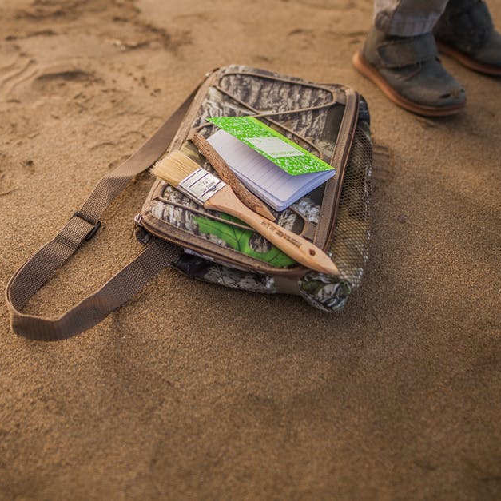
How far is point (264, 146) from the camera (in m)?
0.763
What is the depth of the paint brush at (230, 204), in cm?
72.8
